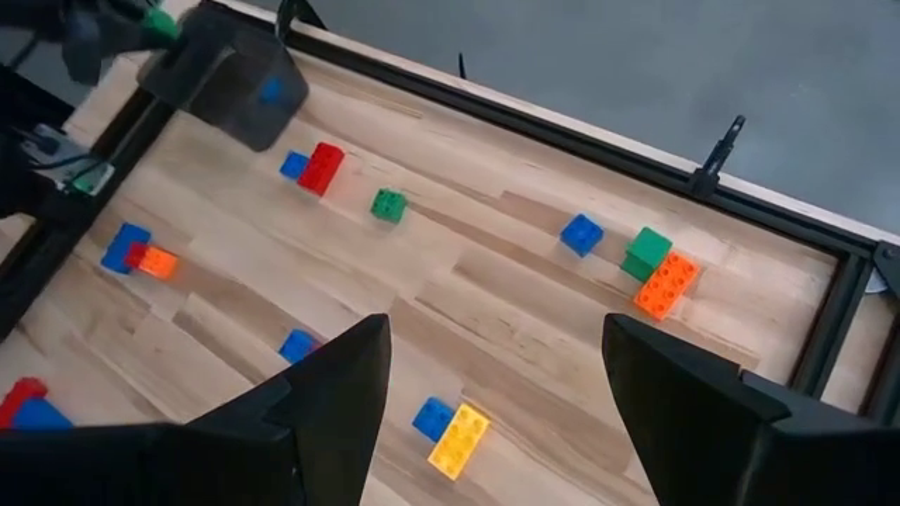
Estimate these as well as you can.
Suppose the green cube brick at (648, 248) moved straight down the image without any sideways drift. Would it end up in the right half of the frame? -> yes
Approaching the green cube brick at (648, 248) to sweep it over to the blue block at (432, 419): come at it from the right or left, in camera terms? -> right
